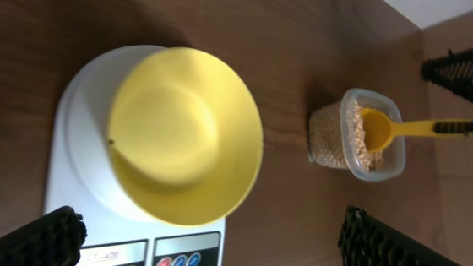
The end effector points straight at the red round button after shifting 4.2 cm to the left and 13.0 cm down.
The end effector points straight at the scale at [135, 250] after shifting 6.2 cm to the left and 10.7 cm down.
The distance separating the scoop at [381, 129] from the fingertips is 39.2 cm.
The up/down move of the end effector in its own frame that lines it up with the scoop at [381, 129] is 10.4 cm down.
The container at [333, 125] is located 31.0 cm from the end effector's fingertips.
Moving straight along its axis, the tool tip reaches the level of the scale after 8.0 cm.
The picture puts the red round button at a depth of 22.9 cm.
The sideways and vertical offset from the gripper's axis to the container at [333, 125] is 15.5 cm to the right and 8.1 cm down.
